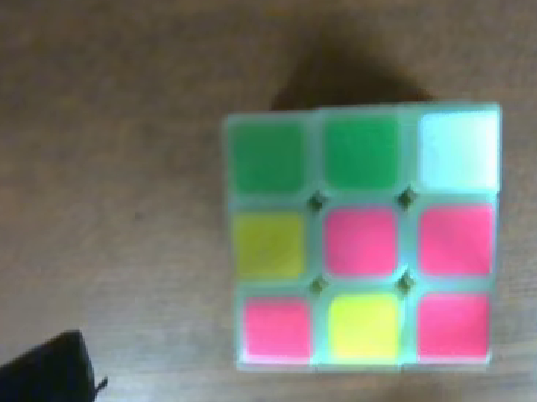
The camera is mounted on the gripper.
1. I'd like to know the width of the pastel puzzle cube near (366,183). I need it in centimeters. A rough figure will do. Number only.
6
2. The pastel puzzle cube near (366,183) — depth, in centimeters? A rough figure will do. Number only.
10
